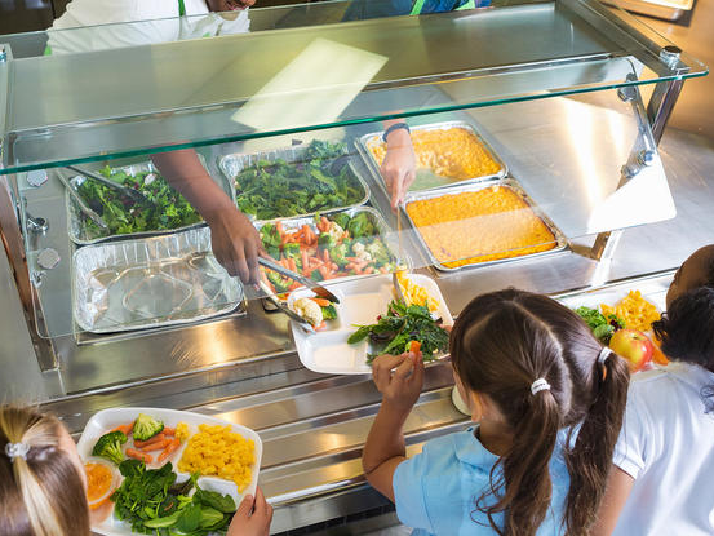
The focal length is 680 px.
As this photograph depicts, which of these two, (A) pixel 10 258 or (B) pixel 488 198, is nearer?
(A) pixel 10 258

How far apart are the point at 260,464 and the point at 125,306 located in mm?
497

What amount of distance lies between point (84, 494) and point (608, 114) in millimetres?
1428

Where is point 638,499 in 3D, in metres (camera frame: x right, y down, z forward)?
(0.62, 0.51, 1.49)

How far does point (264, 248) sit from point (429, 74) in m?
0.55

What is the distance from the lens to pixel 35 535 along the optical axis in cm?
99

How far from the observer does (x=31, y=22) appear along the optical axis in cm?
445

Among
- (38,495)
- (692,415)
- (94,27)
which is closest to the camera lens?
(38,495)

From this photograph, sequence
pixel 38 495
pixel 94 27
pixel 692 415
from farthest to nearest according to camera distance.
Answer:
pixel 94 27
pixel 692 415
pixel 38 495

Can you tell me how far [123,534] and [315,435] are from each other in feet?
1.55

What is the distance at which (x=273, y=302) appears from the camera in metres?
1.82

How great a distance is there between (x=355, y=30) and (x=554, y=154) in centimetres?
60

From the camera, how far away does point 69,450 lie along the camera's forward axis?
1086 mm

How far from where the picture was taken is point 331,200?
1610 millimetres

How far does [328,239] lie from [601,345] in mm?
688

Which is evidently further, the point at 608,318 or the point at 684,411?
the point at 608,318

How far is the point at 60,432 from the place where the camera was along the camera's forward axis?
1.10m

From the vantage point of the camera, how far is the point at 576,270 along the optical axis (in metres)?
1.99

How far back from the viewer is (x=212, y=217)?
1.52m

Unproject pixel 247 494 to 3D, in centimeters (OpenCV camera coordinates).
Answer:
(-24, 49, 147)

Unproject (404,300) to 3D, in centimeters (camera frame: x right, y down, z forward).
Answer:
(13, 9, 185)

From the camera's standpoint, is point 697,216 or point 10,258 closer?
point 10,258

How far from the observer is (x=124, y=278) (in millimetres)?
1638
